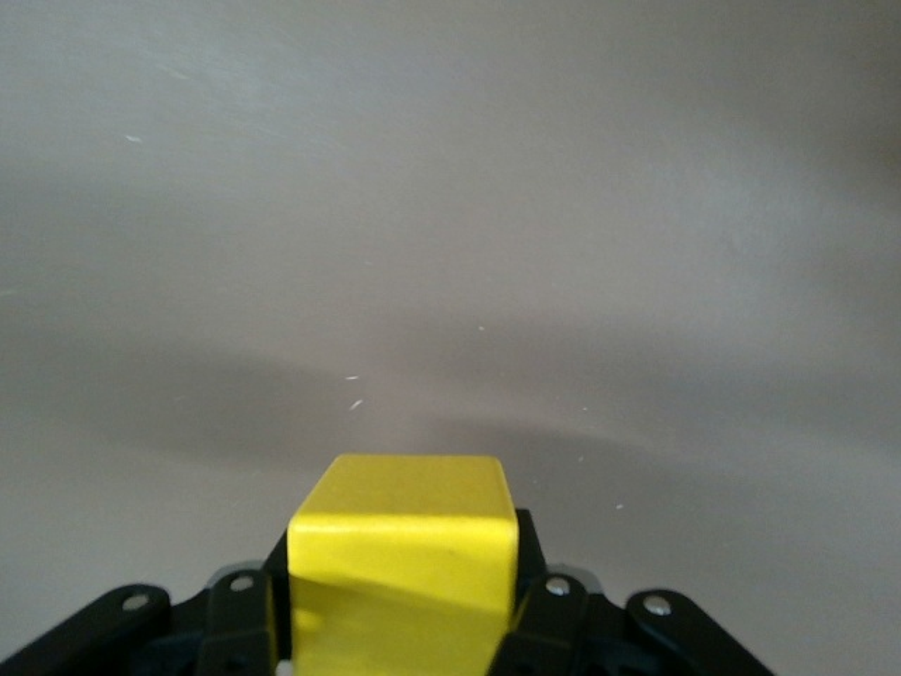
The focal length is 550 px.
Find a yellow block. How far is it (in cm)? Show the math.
Pixel: (401, 541)
Endpoints: (289, 565), (515, 565)
Size in the image = 515 - 289 = 226 px
True size ≈ 5.0 cm
Distance from the camera = focal length · true size / size in the image = 550 · 5.0 / 226 = 12.2 cm
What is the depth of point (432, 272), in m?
0.26
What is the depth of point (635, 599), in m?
0.11
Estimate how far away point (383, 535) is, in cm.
11.9
